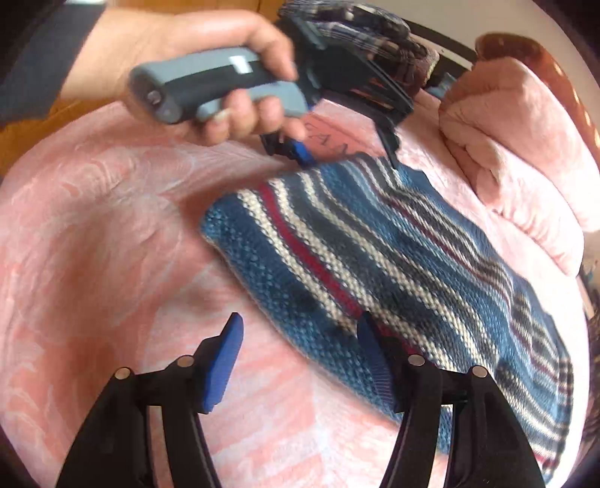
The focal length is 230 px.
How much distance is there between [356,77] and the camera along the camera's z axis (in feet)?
0.467

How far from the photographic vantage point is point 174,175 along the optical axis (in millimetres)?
216

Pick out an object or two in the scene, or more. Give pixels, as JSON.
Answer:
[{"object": "rolled pink quilt", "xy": [525, 180]}]

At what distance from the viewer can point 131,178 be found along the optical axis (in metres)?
0.200

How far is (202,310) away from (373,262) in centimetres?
12.9

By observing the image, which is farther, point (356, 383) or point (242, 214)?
point (242, 214)

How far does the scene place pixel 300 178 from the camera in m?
0.199

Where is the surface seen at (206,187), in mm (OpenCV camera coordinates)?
(-95, -70, 214)

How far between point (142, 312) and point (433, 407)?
17.2 centimetres

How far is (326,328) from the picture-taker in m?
0.139

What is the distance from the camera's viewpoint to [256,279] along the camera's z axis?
0.499ft

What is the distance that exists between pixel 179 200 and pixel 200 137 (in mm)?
94

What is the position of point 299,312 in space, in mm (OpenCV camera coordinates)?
(0, 36, 144)

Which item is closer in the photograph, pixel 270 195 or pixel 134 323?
pixel 134 323

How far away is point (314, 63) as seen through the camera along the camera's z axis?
137 mm

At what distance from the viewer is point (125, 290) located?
0.136m

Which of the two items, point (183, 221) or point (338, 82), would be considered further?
point (183, 221)

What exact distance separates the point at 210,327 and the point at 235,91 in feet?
0.500
